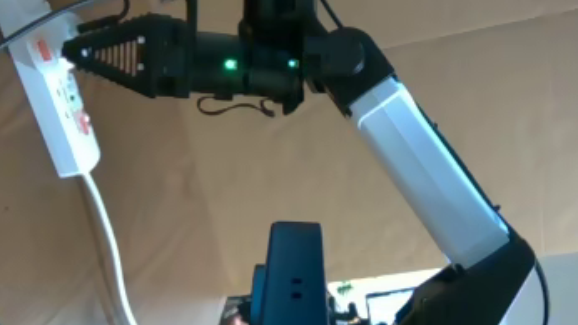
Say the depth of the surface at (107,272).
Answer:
58.0cm
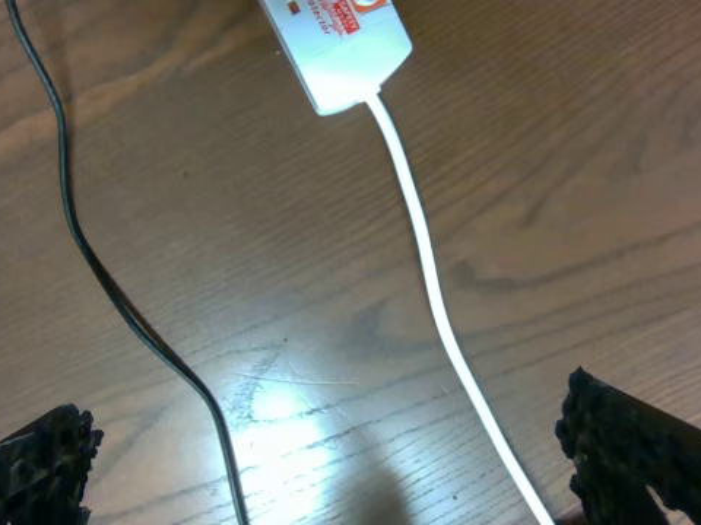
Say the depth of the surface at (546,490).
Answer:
33.4cm
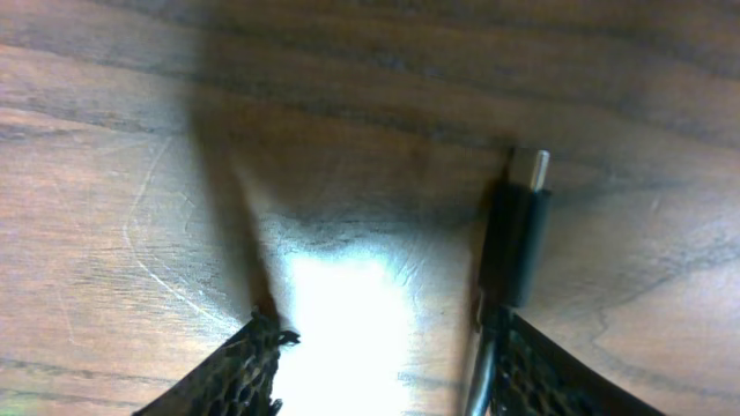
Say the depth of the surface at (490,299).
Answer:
8.7cm
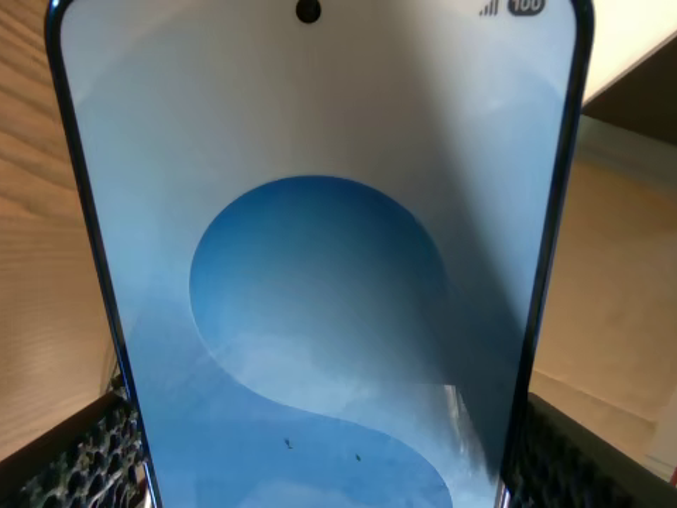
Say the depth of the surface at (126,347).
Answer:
8.4cm
